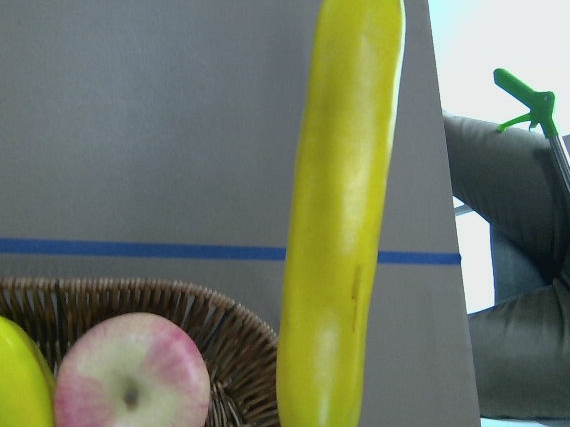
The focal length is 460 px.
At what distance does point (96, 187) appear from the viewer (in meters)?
0.333

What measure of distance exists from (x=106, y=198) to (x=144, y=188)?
0.028 meters

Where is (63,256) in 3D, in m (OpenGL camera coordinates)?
(-0.152, -0.030, -0.315)

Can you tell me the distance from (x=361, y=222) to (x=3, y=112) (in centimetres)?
28.8

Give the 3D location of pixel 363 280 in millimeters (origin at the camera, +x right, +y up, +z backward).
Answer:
(30, -26, -178)

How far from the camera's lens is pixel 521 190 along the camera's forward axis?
0.801 meters

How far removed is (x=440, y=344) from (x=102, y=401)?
0.258m

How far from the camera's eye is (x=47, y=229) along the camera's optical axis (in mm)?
317

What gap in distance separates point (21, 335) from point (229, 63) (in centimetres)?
25.7

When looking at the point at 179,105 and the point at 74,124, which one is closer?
the point at 74,124

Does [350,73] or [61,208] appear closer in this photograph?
[350,73]

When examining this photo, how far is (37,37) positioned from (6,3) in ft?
0.119

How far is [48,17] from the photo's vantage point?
1.172 feet

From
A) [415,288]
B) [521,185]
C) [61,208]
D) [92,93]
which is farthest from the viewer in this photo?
[521,185]

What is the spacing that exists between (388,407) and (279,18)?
1.108ft

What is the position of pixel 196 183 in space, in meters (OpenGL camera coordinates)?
(-0.068, 0.023, -0.353)

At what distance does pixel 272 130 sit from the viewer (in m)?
0.382

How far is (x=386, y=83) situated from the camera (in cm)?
17.9

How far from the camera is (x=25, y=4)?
35.5 centimetres

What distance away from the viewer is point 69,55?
0.354m

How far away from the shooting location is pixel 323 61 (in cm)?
18.0

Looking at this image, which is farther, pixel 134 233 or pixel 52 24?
pixel 52 24

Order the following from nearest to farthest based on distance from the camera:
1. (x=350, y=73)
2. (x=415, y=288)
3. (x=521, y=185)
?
(x=350, y=73) → (x=415, y=288) → (x=521, y=185)
